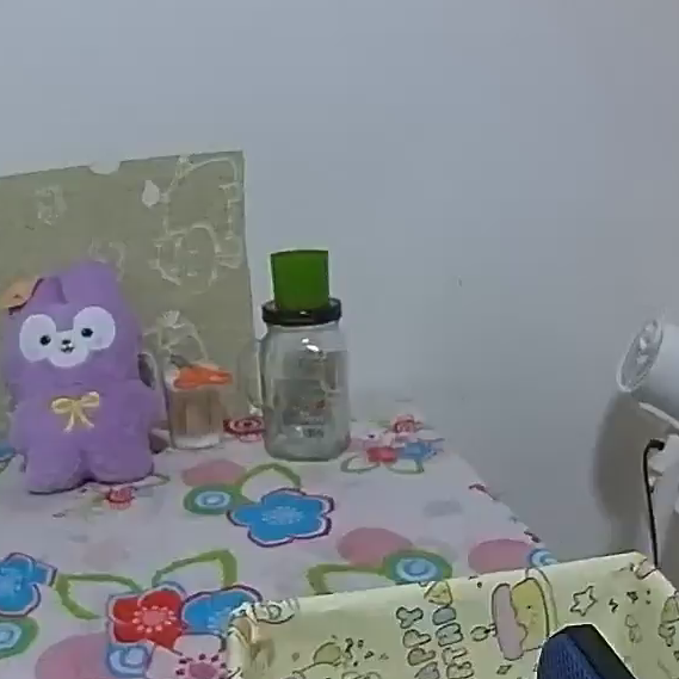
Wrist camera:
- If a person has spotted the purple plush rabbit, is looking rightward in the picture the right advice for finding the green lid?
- yes
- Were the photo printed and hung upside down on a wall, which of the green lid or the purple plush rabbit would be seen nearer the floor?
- the green lid
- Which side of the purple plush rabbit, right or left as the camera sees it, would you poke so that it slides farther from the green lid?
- right
